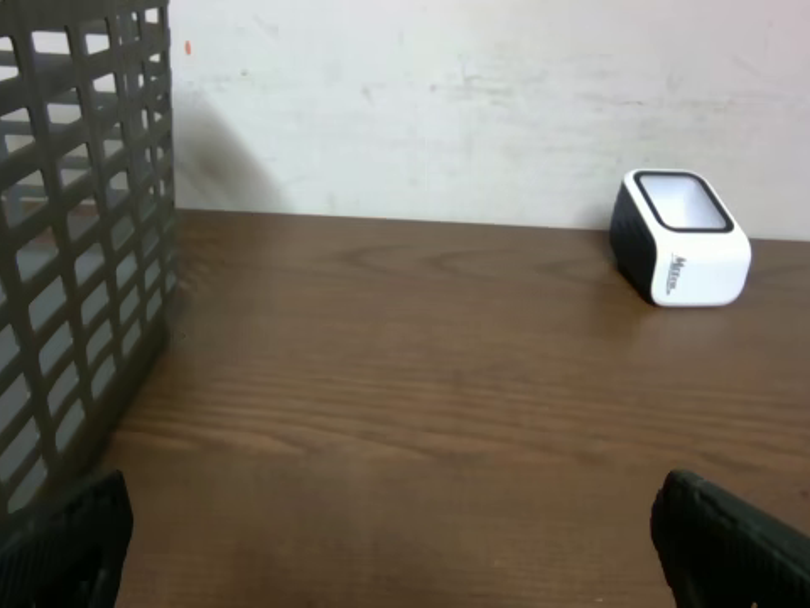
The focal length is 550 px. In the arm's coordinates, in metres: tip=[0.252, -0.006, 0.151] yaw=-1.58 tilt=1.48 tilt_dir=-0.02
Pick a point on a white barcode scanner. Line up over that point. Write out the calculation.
White barcode scanner: at (680, 245)
Where the gripper would land: below the image
Gap right in the image ≈ 0.250 m
Gap up in the image ≈ 0.353 m
Image right, in the arm's axes = (cos(yaw), sin(yaw)) = (cos(-1.58), sin(-1.58)) = (-0.009, -1.000)
Image up, in the arm's axes = (-sin(yaw), cos(yaw)) = (1.000, -0.009)
Move = gap right × image right + gap up × image up = 0.250 × (-0.009, -1.000) + 0.353 × (1.000, -0.009) = (0.351, -0.253) m
New position = tip + move = (0.252, -0.006) + (0.351, -0.253) = (0.603, -0.259) m
Distance to move = √(0.351² + (-0.253)²) = 0.433 m
Lined up to begin with (within 0.02 m)? 0.433 ≥ 0.02, so no
